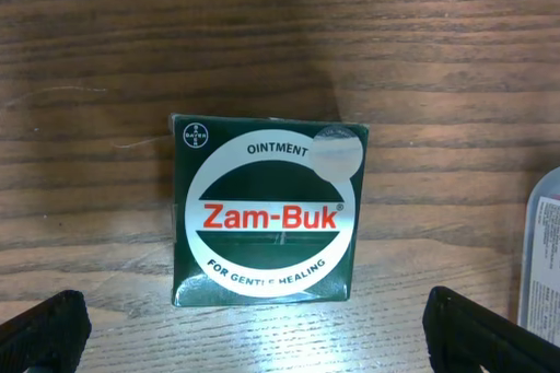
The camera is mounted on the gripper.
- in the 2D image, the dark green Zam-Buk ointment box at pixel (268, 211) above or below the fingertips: above
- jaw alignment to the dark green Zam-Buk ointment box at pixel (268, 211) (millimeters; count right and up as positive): [7, 14]
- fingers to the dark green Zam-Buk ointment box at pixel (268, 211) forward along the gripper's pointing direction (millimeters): 26
